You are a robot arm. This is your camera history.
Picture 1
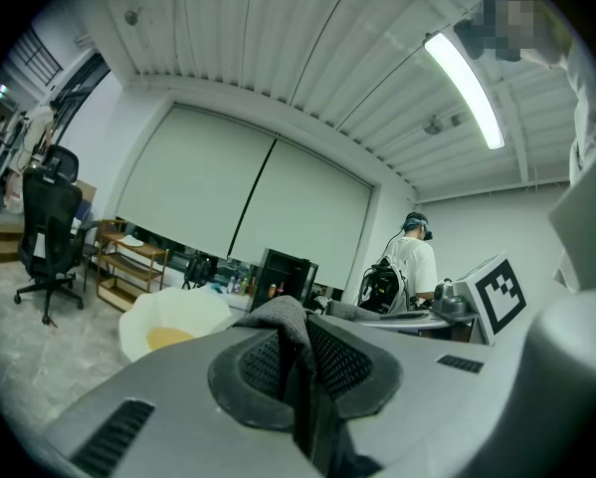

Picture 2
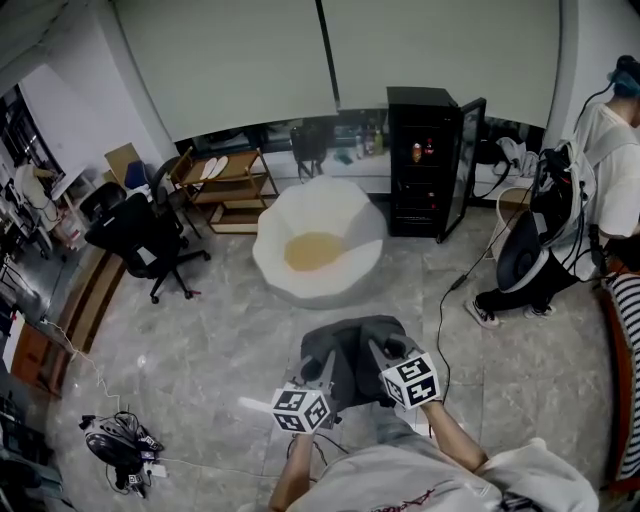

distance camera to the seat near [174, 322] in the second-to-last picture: 0.89 metres.
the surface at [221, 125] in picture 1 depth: 1.62 metres.
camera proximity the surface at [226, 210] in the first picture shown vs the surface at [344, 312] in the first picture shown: The surface at [344, 312] in the first picture shown.
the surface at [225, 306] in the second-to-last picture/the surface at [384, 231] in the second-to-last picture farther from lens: The surface at [384, 231] in the second-to-last picture.
